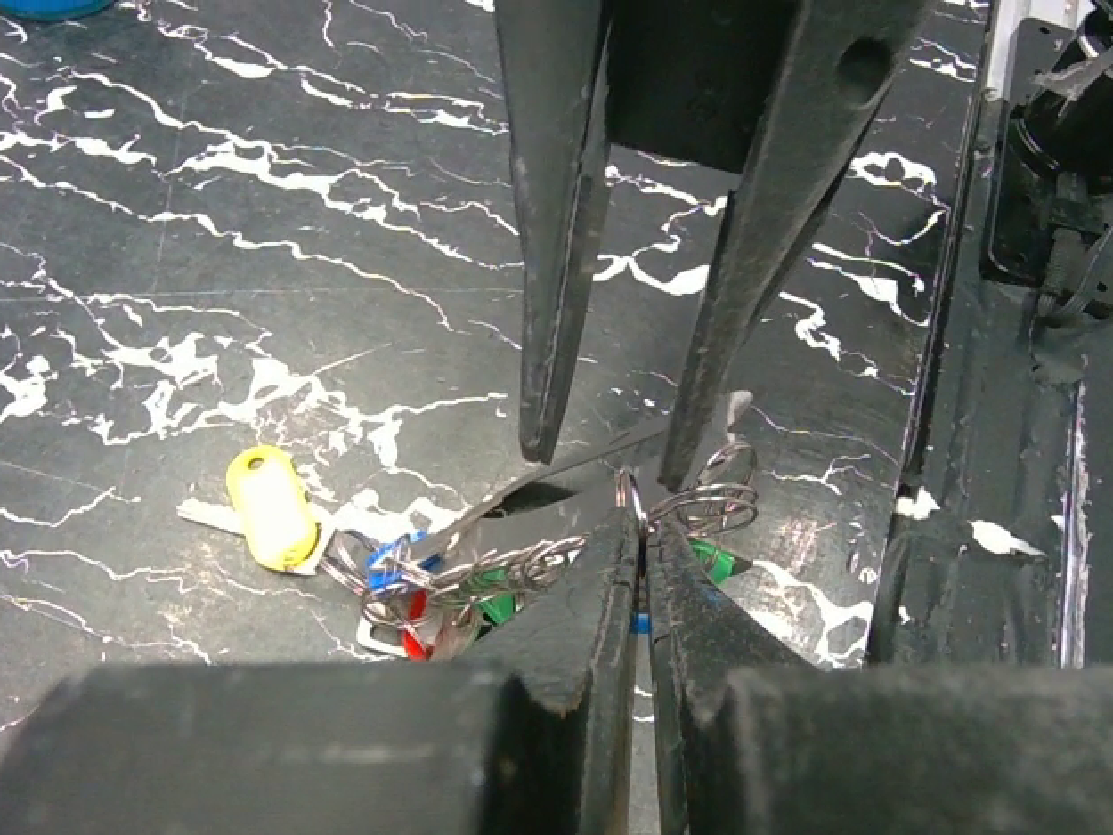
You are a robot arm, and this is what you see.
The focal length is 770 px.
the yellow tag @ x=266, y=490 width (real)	0.02 m
